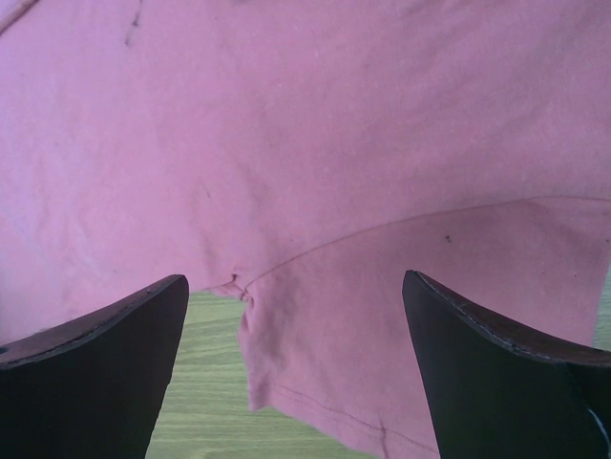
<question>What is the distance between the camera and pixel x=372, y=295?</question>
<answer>Approximately 0.21 m</answer>
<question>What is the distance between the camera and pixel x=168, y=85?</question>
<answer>Approximately 0.24 m</answer>
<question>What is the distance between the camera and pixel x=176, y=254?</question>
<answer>Approximately 0.27 m</answer>
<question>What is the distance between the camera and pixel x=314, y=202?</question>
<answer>Approximately 0.21 m</answer>
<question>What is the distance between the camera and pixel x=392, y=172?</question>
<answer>Approximately 0.19 m</answer>
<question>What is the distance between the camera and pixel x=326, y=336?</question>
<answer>Approximately 0.23 m</answer>
